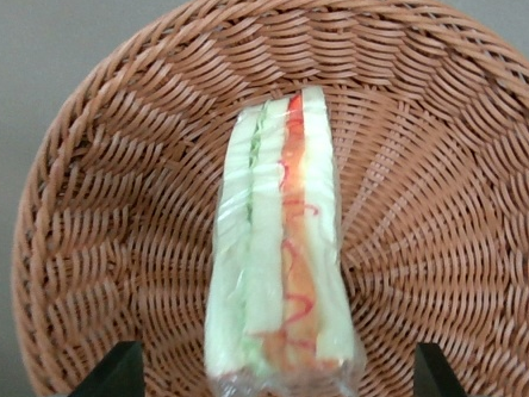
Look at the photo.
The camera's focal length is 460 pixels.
If you cut the photo in half but wanted to keep the part of the basket at x=492, y=208, which half would you keep, right or left?
right

Suppose a toy car drives from the basket at x=492, y=208 straight to the photo's right side. Does it have to cross the middle of the photo?
no

